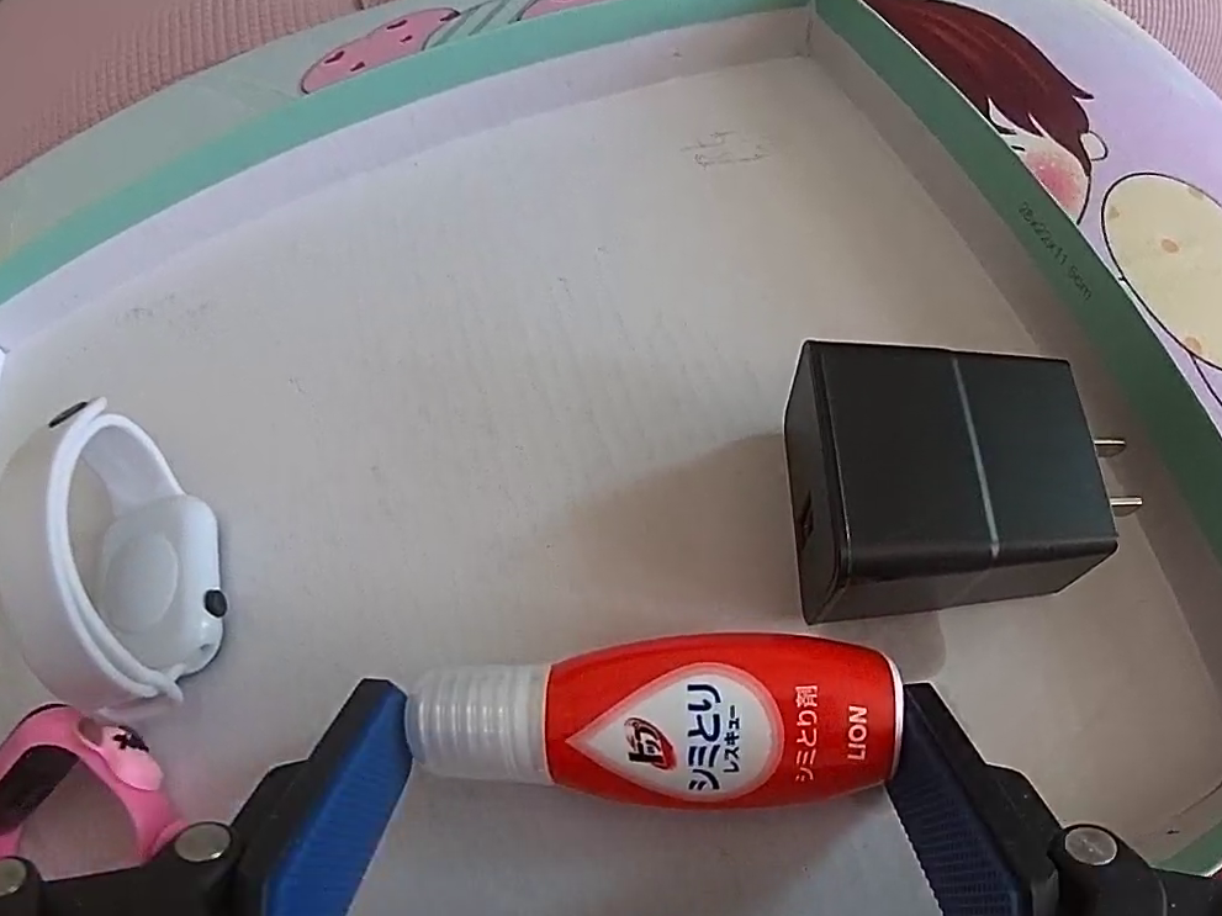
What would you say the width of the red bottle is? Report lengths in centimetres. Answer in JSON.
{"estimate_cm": 2.4}

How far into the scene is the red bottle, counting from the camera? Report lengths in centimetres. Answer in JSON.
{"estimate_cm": 10.3}

